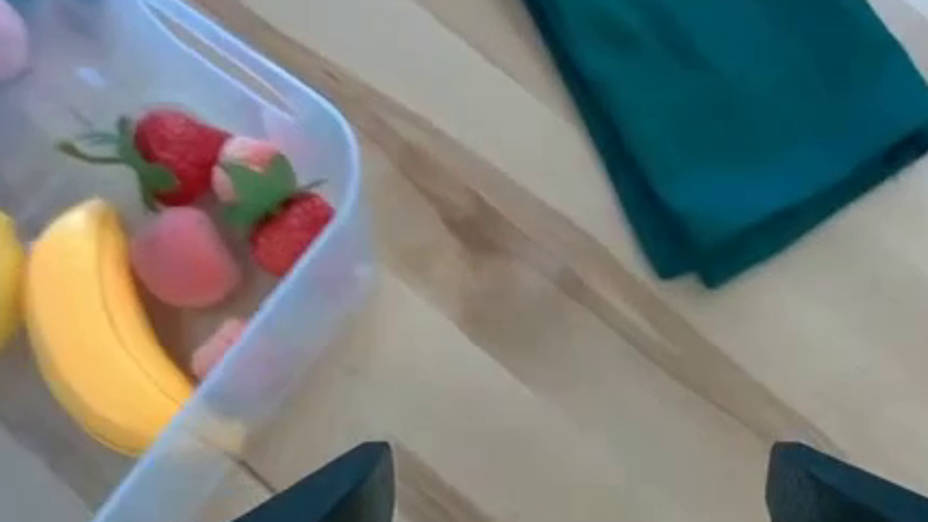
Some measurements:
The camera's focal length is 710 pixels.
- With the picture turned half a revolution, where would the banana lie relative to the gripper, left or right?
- Right.
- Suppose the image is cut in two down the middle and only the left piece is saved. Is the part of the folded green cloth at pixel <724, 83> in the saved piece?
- No.
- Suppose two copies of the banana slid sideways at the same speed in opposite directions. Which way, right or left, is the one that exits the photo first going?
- Left.
